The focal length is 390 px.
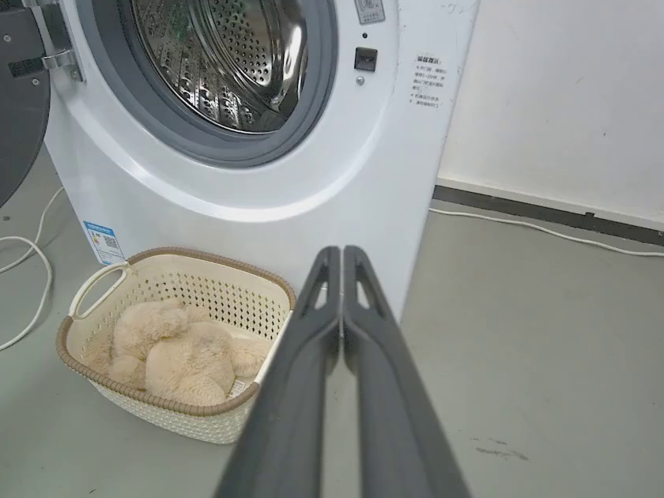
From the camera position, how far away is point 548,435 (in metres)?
0.598

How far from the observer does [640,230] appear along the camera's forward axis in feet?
3.072

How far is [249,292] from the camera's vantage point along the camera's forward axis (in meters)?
0.643

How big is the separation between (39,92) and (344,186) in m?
0.416

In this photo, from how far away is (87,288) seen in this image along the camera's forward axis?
553 mm

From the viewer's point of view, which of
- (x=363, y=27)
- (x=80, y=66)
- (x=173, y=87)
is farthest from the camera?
(x=173, y=87)

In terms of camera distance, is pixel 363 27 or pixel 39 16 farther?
pixel 39 16

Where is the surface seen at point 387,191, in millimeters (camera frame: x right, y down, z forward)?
(65, -68, 458)

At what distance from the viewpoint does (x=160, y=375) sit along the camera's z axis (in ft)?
1.754

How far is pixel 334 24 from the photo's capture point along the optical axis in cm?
38.3

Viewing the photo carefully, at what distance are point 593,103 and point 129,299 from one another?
38.59 inches

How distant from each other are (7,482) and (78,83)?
55.6 cm

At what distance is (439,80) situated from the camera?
36.4 centimetres

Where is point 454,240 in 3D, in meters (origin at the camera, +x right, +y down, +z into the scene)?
(0.298, -0.021, 0.953)

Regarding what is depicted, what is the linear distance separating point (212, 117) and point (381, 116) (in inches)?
11.44

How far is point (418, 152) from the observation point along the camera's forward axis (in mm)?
415

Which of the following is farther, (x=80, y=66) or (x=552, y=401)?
(x=552, y=401)

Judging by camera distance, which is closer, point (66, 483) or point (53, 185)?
point (66, 483)

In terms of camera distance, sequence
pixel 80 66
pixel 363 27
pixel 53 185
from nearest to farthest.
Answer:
pixel 363 27, pixel 80 66, pixel 53 185

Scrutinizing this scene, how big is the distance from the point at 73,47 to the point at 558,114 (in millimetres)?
910

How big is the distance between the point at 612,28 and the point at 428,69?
621 mm

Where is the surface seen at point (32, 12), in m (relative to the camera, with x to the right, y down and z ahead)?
(-0.362, -0.286, 0.444)

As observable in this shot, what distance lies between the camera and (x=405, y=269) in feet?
1.729
